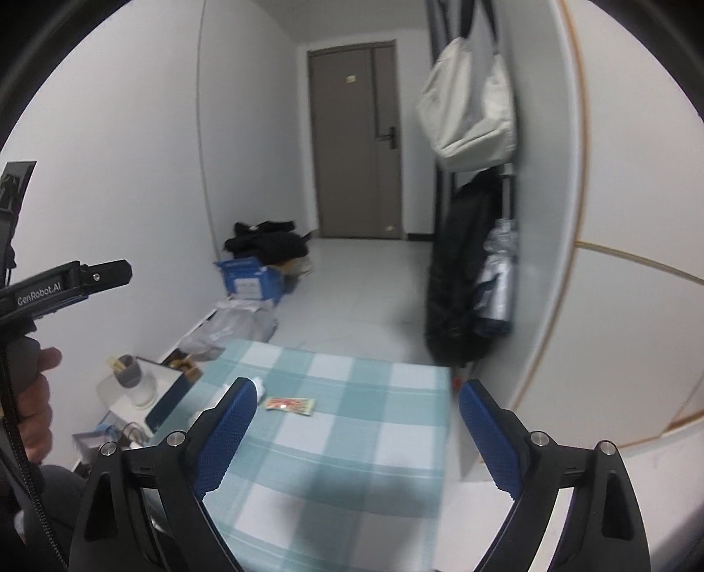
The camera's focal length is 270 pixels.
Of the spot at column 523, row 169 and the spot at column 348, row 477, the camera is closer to the spot at column 348, row 477.
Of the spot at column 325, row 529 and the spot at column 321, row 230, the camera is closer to the spot at column 325, row 529.
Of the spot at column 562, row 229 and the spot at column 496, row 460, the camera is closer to the spot at column 496, row 460.
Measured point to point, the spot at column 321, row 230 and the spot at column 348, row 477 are 100 inches apart.
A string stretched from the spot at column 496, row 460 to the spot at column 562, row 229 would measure 13 inches.
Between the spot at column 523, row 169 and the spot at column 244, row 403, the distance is 20 inches.
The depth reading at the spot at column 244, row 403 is 4 inches.
